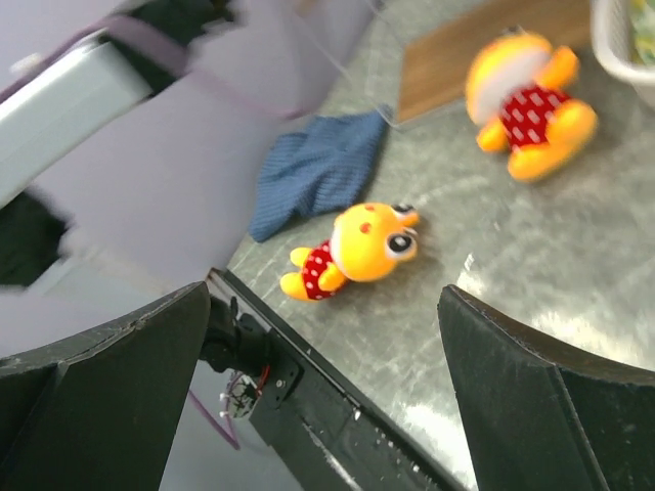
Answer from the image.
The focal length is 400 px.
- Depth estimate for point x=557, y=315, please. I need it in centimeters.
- It's roughly 38.9cm from the lens.
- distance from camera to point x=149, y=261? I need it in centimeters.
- Approximately 78.8cm.
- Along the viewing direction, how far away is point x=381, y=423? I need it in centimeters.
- I'd say 46.5cm.
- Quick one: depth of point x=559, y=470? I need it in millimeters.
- Close to 70mm.
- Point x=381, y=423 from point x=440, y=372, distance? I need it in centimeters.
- That's roughly 9.5cm.
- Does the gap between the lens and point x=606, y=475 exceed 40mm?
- Yes
